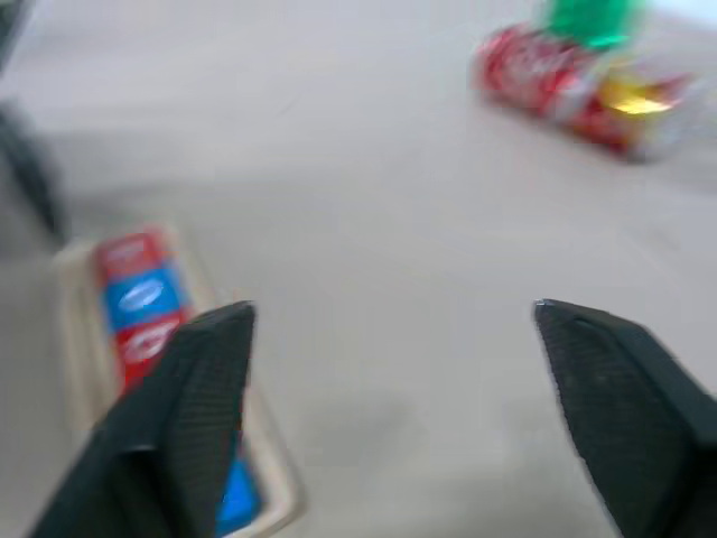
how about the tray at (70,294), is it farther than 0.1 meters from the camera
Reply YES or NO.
YES.
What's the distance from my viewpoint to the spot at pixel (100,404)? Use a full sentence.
The spot at pixel (100,404) has a depth from the camera of 0.163 meters.
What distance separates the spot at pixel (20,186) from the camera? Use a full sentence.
The distance from the camera to the spot at pixel (20,186) is 0.161 meters.
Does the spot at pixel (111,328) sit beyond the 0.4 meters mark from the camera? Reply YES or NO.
NO.
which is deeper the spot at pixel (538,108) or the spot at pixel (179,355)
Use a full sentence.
Between the spot at pixel (538,108) and the spot at pixel (179,355), the object deeper in the scene is the spot at pixel (538,108).
